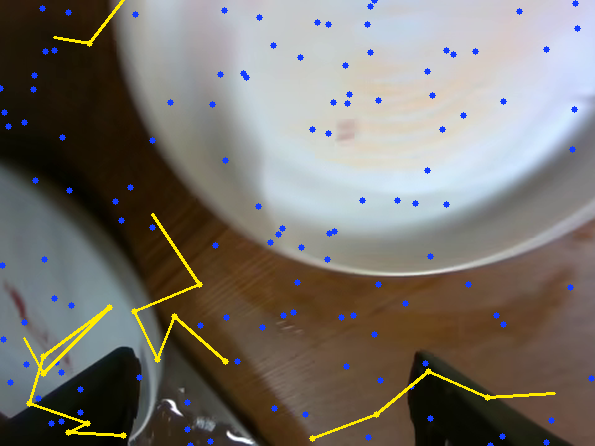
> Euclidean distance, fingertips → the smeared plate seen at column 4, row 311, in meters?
0.218 meters
